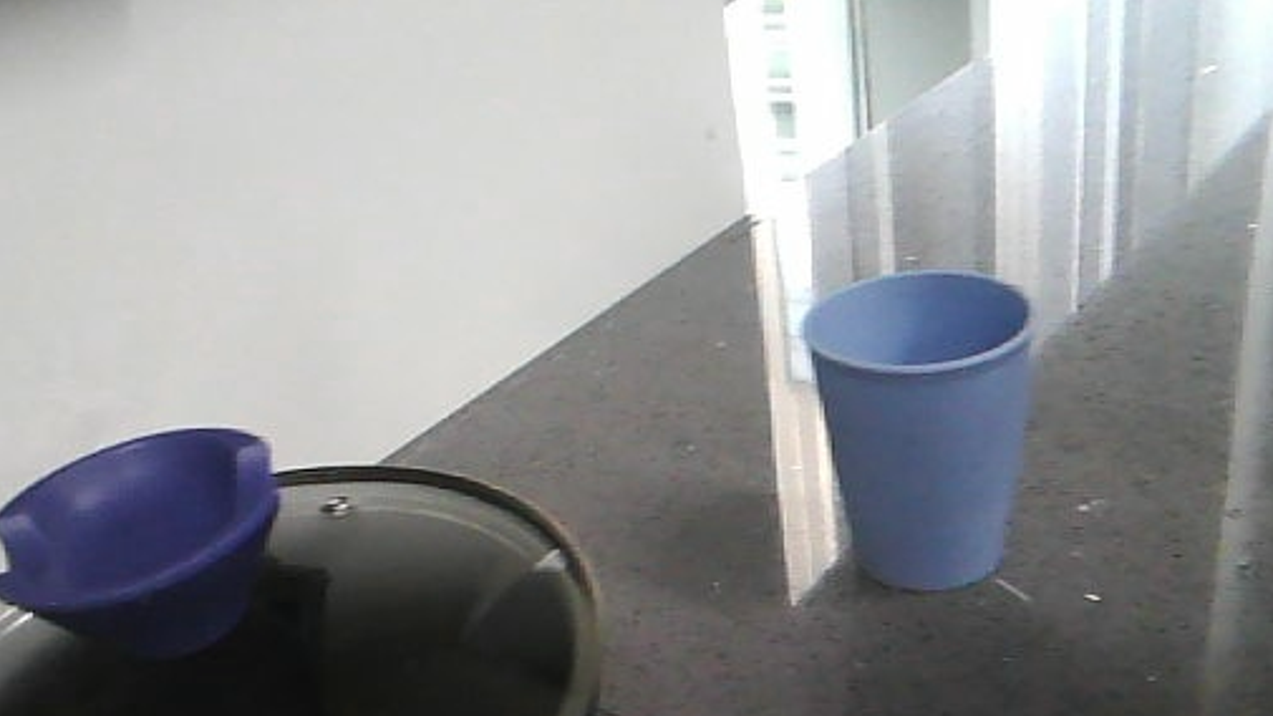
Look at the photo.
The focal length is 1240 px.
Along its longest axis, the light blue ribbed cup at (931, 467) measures 12.2 centimeters.
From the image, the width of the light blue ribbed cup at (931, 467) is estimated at 6.7 centimeters.
